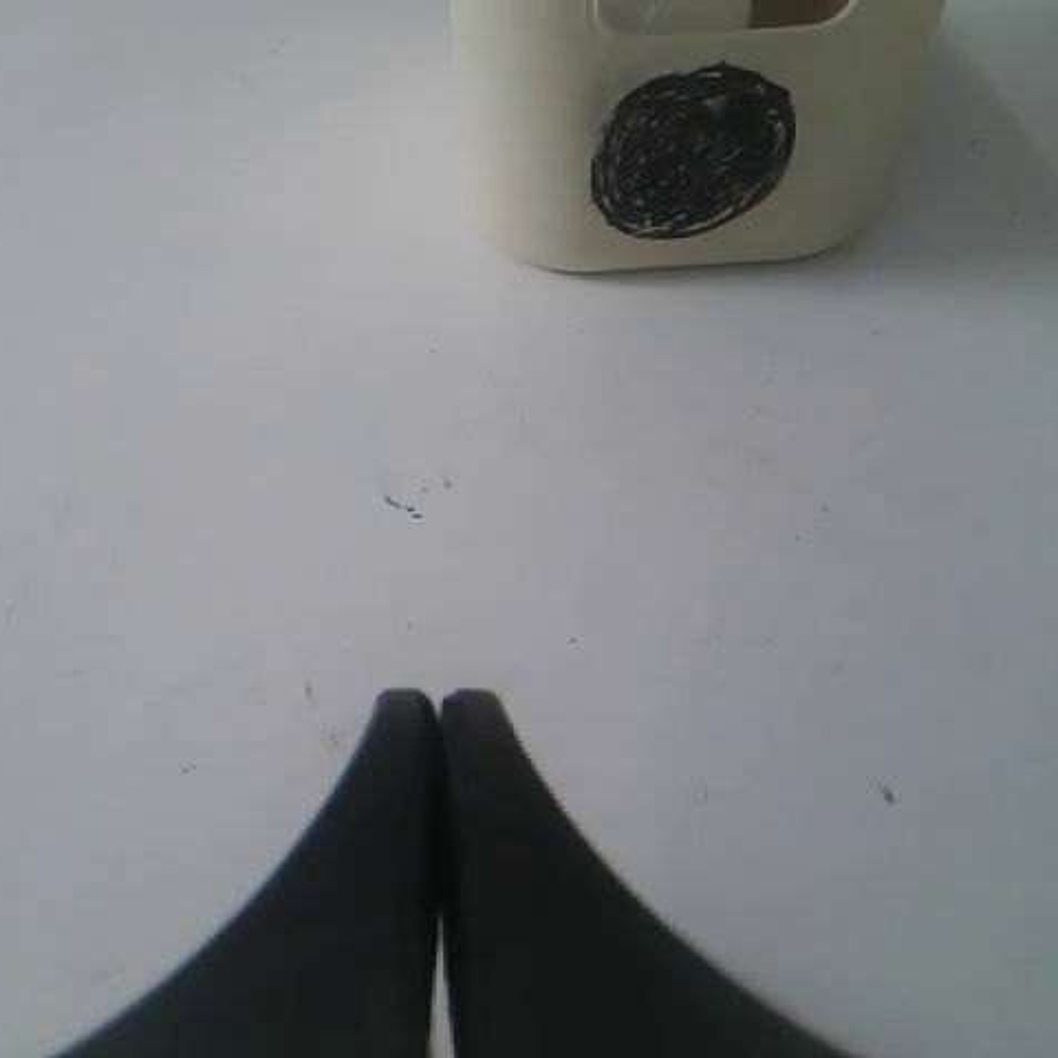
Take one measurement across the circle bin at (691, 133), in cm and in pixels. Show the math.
True span ≈ 14.3 cm
Opposite edges: (470, 135), (902, 135)
Apparent span = 902 − 470 = 432 px
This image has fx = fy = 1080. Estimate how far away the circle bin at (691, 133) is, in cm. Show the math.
Distance = focal length × true span ÷ apparent span = 1080 × 14.3 ÷ 432 = 35.8 cm
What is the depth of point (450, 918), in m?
0.093
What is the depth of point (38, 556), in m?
0.313
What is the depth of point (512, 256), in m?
0.409
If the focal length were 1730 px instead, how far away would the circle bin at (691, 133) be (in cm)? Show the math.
Distance = focal length × true span ÷ apparent span = 1730 × 14.3 ÷ 432 = 57.3 cm
